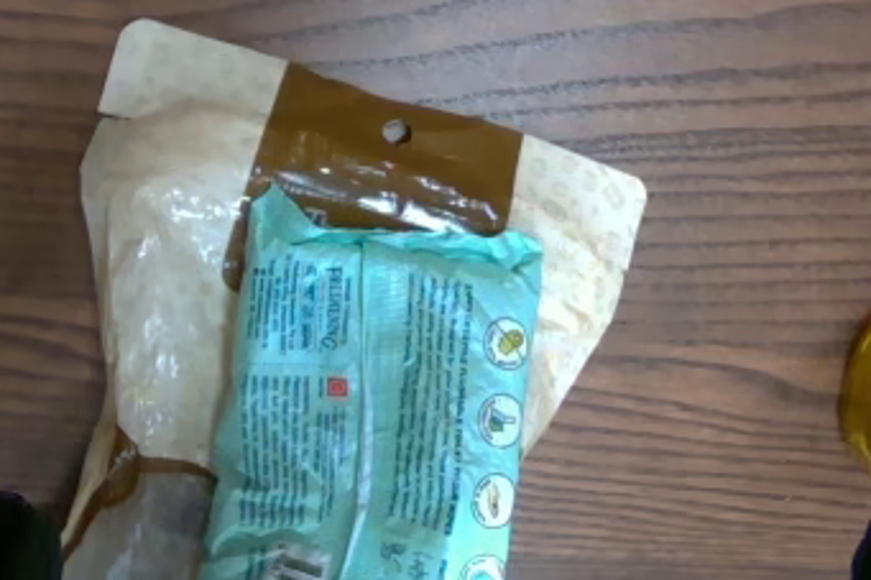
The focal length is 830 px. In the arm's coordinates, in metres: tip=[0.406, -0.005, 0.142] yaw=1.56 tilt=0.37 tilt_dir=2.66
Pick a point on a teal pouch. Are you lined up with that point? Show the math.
Teal pouch: at (371, 422)
Where the gripper would land: (361, 336)
Error right in the picture: about 0.002 m
Error up in the picture: about -0.021 m
Picture right, in the arm's axes = (cos(yaw), sin(yaw)) = (cos(1.56), sin(1.56)) = (0.011, 1.000)
Picture up, in the arm's axes = (-sin(yaw), cos(yaw)) = (-1.000, 0.011)
Move = error right * picture right + error up * picture up = 0.002 * (0.011, 1.000) + (-0.021) * (-1.000, 0.011) = (0.021, 0.002) m
New position = tip + move = (0.406, -0.005) + (0.021, 0.002) = (0.427, -0.003) m
Length of the move = sqrt(0.021^2 + 0.002^2) = 0.021 m
Lined up (within 0.02 m)? 0.021 >= 0.02, so no
